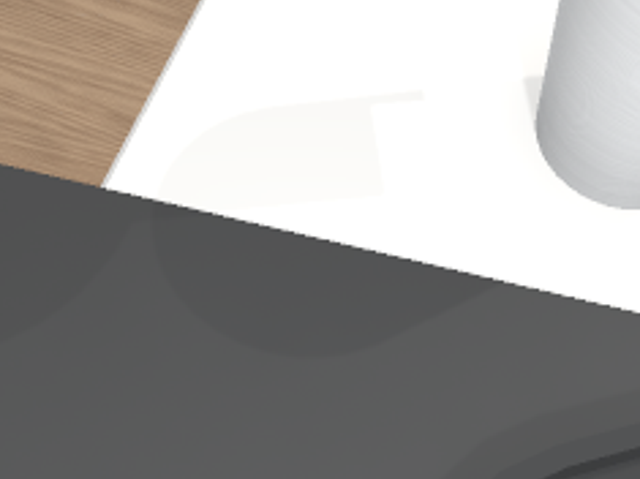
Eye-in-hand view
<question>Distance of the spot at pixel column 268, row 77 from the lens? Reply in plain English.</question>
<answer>Close to 34.8 cm.</answer>
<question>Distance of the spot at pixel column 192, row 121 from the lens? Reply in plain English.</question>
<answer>Close to 33.8 cm.</answer>
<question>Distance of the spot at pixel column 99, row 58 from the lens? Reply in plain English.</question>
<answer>Close to 114.7 cm.</answer>
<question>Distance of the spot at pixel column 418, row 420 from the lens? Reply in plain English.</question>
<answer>Close to 29.5 cm.</answer>
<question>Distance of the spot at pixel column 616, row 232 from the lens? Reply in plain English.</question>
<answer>Close to 33.0 cm.</answer>
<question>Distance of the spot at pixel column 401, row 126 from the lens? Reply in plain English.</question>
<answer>Close to 34.3 cm.</answer>
